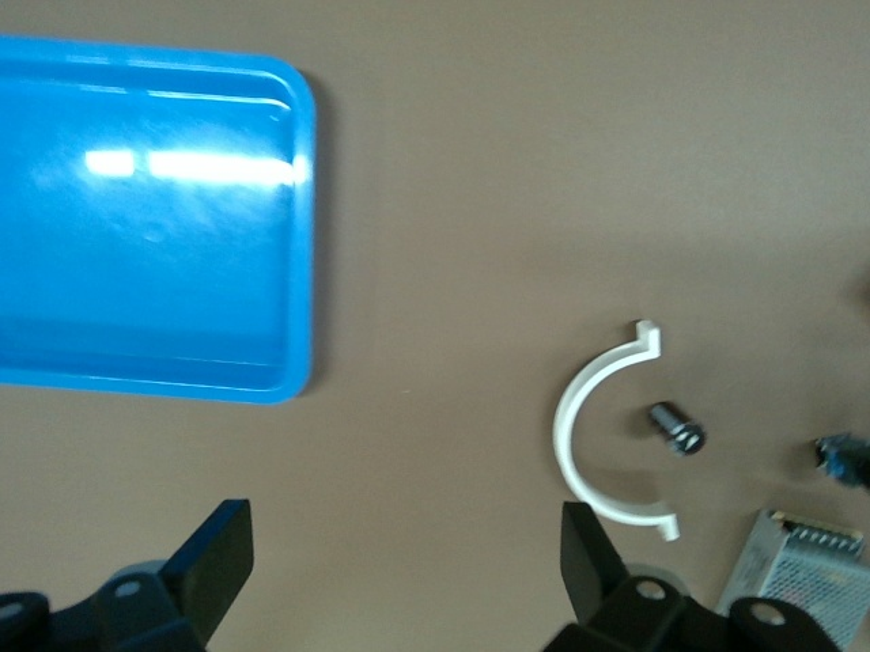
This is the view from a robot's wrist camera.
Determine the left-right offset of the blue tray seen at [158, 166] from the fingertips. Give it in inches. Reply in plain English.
8.4 inches left.
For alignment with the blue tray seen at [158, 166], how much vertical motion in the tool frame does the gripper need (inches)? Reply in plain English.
Move 6.7 inches up.
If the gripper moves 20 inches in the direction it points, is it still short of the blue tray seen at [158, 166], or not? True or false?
False.
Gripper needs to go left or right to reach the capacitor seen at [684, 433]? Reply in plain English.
Right!
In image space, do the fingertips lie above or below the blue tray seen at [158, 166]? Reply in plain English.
The fingertips appear below the blue tray seen at [158, 166] in the frame.
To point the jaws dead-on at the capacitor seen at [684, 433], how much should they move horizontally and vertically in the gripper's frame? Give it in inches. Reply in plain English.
Move the gripper 8.0 inches right and 1.6 inches down.
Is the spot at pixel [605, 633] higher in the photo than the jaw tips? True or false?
False.
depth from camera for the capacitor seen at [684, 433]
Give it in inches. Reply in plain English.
16.2 inches, roughly.
